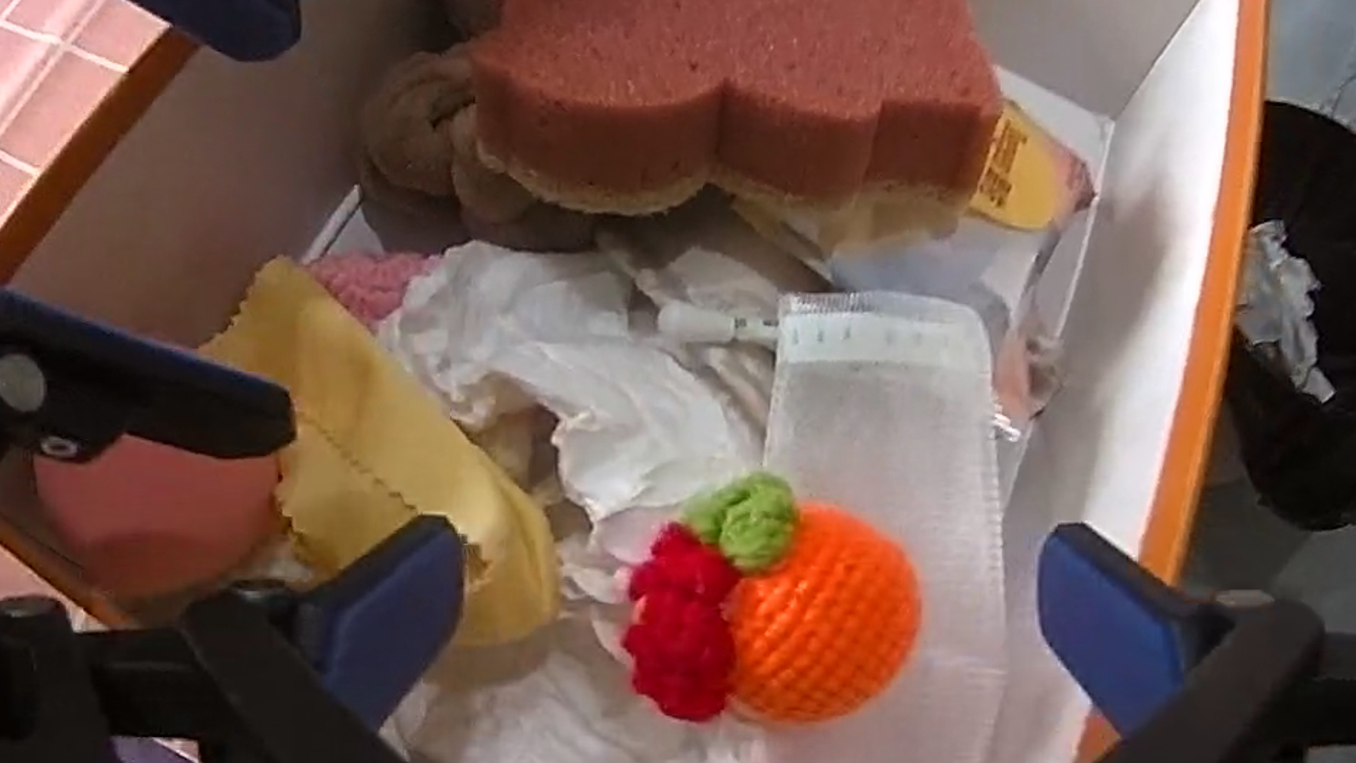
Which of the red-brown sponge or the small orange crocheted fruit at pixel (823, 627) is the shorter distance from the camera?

small orange crocheted fruit

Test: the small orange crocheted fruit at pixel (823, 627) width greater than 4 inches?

No.

